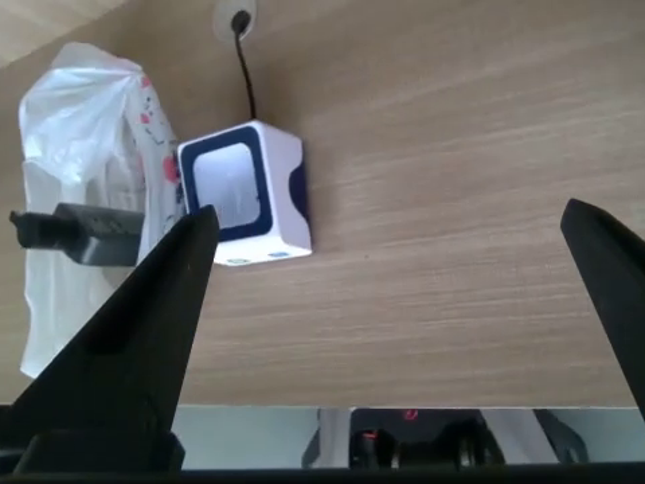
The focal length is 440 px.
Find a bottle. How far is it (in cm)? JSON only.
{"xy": [94, 233], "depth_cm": 39.4}
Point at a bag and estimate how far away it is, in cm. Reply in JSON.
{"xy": [98, 136], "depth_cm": 44.2}
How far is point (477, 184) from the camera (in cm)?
36.7
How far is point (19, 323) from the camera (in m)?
0.58
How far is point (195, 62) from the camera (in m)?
0.51
